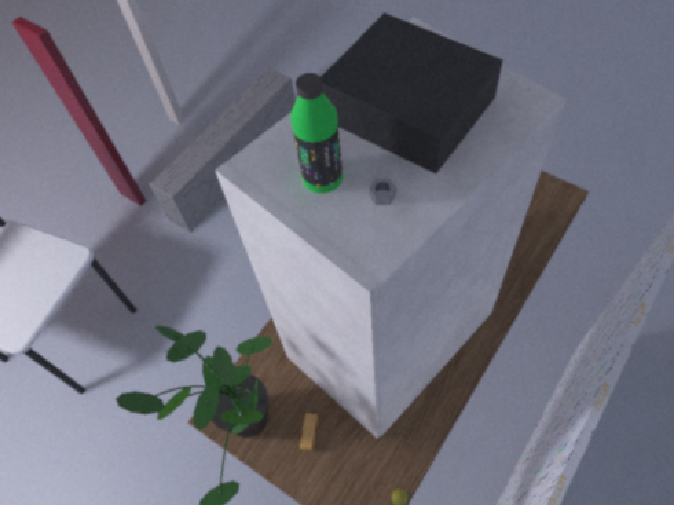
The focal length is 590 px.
range to the nut located at x=383, y=186 = 0.79 m
the block located at x=308, y=432 distance from lens = 1.30 m
far object pixel x=262, y=343 vs the box located at x=411, y=90 = pixel x=262, y=343
